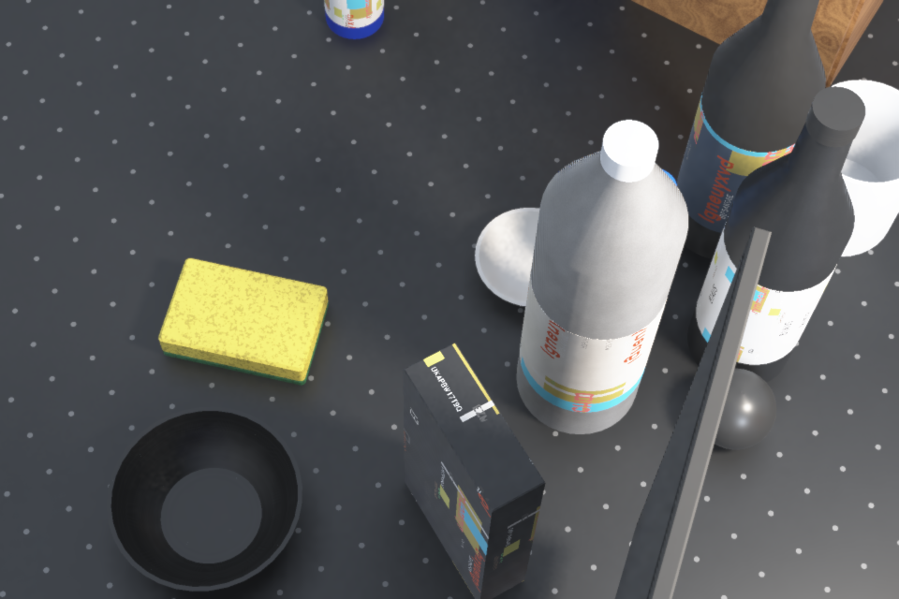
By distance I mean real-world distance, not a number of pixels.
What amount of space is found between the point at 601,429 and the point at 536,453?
0.050m

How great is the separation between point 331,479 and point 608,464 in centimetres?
19.4

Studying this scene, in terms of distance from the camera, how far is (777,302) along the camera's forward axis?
39.42 inches

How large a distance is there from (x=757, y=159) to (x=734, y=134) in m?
0.029

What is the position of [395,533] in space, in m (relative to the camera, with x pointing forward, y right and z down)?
(1.065, -0.037, 0.161)

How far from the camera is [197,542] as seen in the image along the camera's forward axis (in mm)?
1056

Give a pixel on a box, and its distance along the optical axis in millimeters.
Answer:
(469, 473), 885 millimeters

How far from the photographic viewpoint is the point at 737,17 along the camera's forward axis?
4.011 feet

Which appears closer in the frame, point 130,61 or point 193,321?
point 193,321

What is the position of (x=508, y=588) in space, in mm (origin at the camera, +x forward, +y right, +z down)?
(1046, 40, 195)

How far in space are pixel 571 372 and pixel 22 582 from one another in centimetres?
39.6

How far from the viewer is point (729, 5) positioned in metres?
1.216

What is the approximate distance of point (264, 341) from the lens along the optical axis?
3.611 ft

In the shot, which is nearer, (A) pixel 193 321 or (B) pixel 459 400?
(B) pixel 459 400

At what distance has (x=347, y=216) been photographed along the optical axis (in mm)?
1180

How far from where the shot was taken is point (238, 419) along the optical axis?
1.061 metres

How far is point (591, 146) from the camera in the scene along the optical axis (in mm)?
1213
